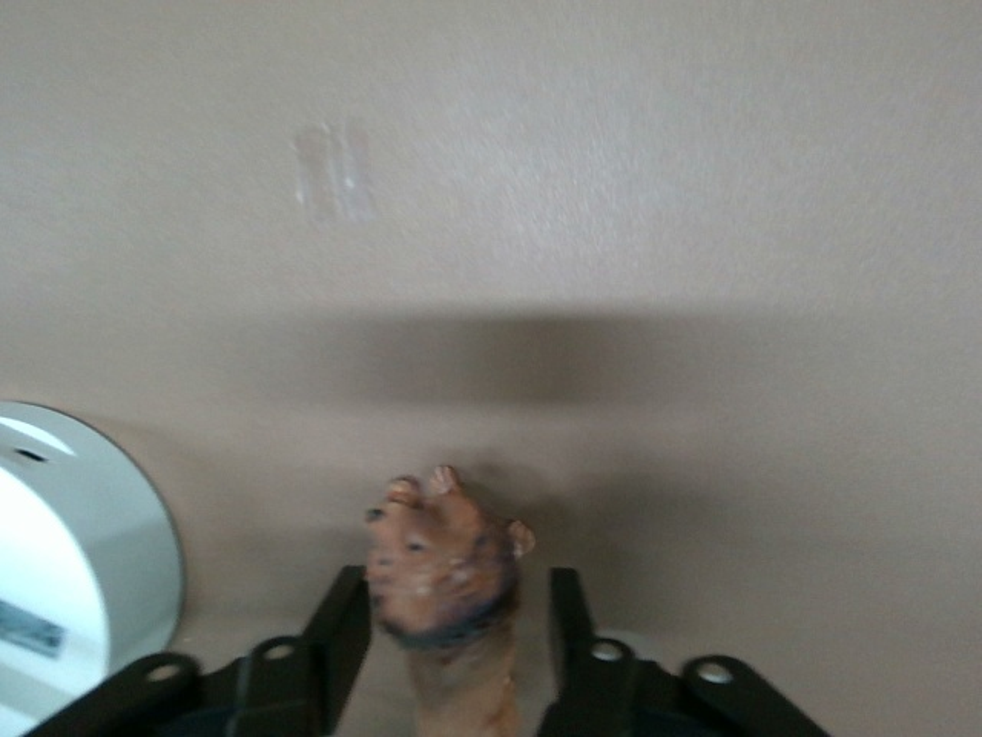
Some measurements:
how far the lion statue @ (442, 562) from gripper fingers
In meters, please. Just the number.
0.048
